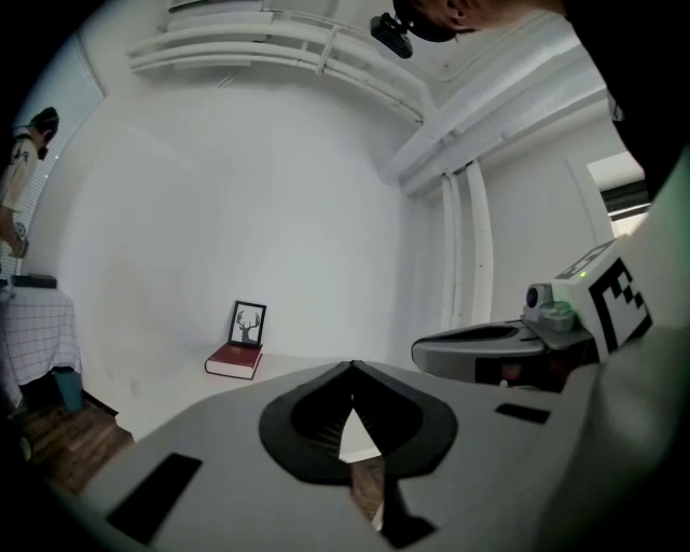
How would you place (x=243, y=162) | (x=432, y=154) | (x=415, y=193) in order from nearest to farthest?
1. (x=243, y=162)
2. (x=432, y=154)
3. (x=415, y=193)

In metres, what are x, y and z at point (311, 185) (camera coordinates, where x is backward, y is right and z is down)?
(-0.867, -0.212, -0.544)

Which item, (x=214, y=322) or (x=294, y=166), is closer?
(x=214, y=322)

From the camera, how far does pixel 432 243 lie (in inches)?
46.50

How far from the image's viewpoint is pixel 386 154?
112.1cm

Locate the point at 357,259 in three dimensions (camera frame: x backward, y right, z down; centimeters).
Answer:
(-93.5, 6.0, -11.0)

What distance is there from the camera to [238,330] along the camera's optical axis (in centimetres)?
63.1

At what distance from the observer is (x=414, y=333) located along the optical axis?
104.9cm

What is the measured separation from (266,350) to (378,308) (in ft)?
2.160

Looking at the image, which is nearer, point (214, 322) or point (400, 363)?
point (214, 322)

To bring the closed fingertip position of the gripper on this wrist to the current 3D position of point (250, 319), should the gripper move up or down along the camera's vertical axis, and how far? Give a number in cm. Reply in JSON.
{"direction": "down", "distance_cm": 13.8}

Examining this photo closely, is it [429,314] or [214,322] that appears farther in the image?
[429,314]

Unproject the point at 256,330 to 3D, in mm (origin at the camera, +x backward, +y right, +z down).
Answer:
(-664, -414, 238)

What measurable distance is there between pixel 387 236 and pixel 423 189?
1.702 feet

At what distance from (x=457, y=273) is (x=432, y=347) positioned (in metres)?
0.804

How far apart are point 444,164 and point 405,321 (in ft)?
3.385

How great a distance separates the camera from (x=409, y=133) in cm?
130.0

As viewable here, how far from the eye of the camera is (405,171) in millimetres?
1046

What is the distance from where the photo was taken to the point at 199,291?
0.613 metres

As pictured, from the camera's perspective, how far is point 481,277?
611 millimetres

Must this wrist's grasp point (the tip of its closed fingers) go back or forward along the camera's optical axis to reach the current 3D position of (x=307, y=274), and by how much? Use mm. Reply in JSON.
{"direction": "forward", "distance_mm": 712}

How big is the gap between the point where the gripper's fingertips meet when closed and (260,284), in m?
0.754

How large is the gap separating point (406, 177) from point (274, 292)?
1.209 meters

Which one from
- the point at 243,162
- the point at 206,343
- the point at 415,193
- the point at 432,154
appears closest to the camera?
the point at 206,343

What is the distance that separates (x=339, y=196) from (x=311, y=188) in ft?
0.576

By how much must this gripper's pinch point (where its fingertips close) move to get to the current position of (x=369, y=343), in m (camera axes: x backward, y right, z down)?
(-0.804, 0.123, 0.332)

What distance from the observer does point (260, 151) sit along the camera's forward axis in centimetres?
76.5
